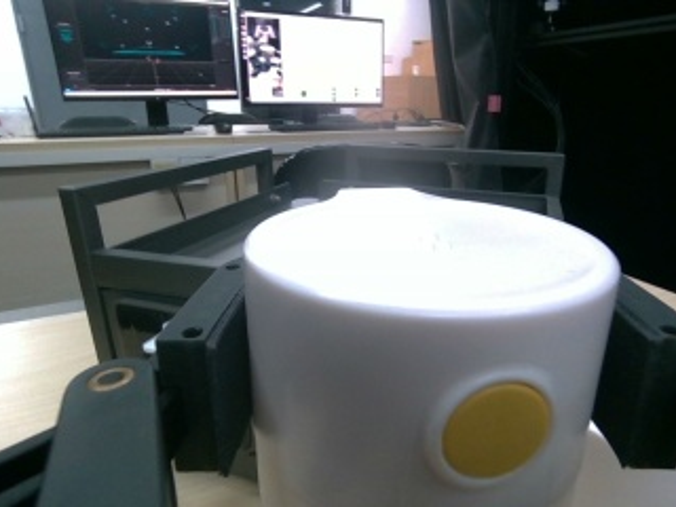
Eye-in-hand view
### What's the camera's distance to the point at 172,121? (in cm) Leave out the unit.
197.3

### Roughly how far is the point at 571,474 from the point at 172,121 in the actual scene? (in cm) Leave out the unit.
212.5

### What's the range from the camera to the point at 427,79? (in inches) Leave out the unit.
129.1

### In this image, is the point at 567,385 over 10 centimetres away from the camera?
No

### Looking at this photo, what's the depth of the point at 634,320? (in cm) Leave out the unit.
7.2

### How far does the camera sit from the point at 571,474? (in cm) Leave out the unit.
7.0

